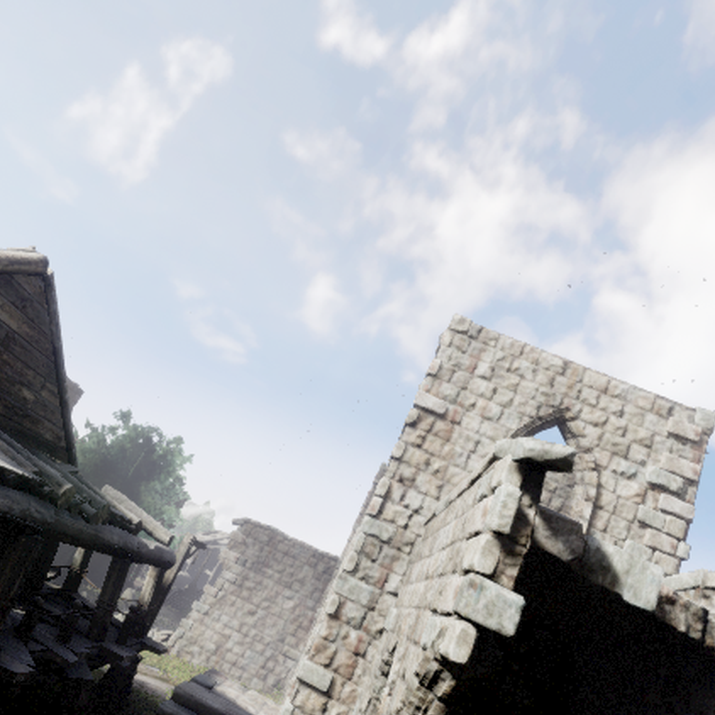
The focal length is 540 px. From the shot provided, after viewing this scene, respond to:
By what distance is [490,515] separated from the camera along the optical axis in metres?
5.11

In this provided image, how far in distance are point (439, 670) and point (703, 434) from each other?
9722mm

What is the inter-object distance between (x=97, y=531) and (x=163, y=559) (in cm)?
399

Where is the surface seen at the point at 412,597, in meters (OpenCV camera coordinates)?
(0.85, 3.73, 8.06)

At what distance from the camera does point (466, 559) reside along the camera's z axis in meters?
5.16

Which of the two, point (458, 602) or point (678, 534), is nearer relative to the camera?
point (458, 602)

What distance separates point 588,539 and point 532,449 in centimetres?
122

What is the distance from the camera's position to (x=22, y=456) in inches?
345

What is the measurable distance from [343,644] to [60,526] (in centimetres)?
548

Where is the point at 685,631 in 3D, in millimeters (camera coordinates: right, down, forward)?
(3413, 2880, 5521)

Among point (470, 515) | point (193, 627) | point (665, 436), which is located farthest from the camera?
point (193, 627)

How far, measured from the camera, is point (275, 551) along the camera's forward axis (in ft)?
78.2

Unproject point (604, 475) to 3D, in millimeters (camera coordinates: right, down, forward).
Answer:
(5116, 2521, 11249)

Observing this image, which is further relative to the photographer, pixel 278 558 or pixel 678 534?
pixel 278 558

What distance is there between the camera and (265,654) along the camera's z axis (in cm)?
2193

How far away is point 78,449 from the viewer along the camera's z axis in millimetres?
29616

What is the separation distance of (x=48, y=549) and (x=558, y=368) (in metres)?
12.6

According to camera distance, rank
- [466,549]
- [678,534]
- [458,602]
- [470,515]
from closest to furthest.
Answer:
[458,602] < [466,549] < [470,515] < [678,534]

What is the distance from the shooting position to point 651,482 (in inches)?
440

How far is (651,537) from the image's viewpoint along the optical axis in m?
10.7

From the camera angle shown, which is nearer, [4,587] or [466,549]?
[466,549]

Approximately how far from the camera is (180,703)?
427 inches

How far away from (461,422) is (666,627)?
6.30m
